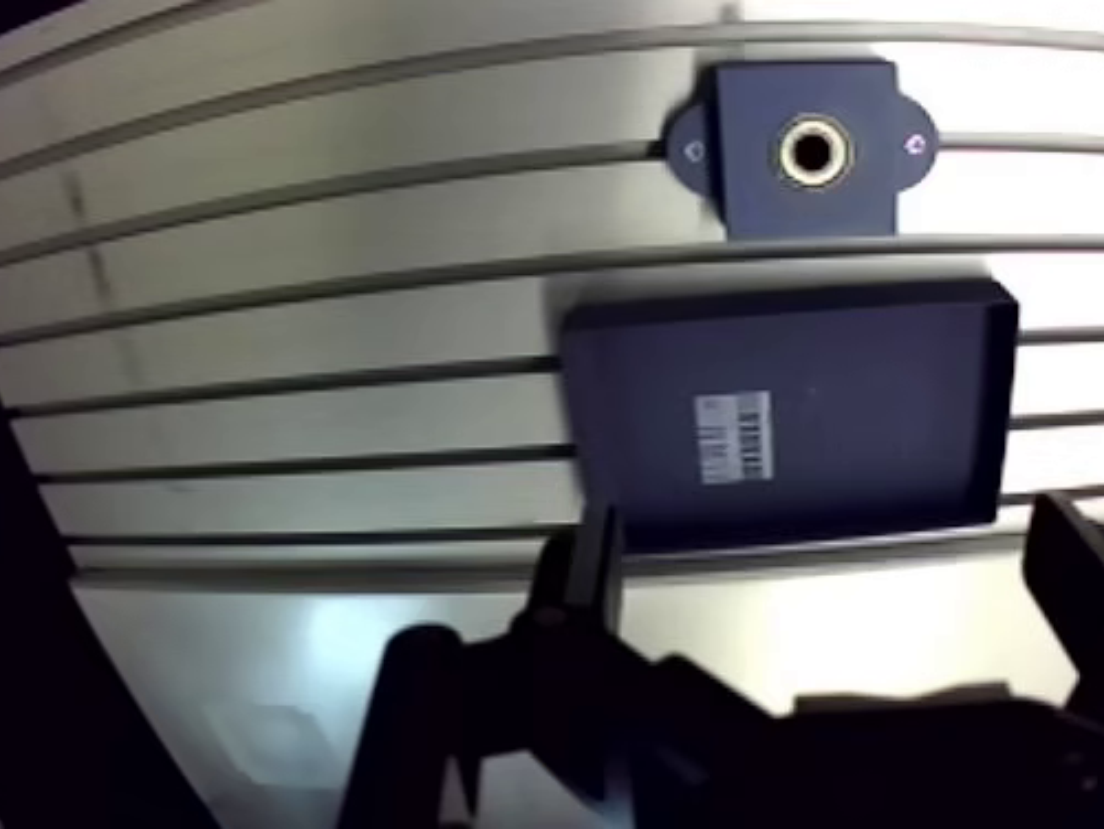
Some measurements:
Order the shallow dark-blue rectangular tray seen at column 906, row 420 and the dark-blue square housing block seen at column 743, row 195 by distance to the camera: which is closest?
The closer one is the dark-blue square housing block.
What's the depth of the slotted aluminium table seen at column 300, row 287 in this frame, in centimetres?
It's roughly 39.2 cm from the lens.
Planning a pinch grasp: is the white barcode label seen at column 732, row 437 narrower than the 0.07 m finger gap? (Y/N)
Y.
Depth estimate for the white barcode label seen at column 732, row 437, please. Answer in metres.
About 0.421 m.
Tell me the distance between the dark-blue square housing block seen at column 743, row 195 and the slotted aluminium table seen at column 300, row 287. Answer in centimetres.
Estimated: 22.4 cm.
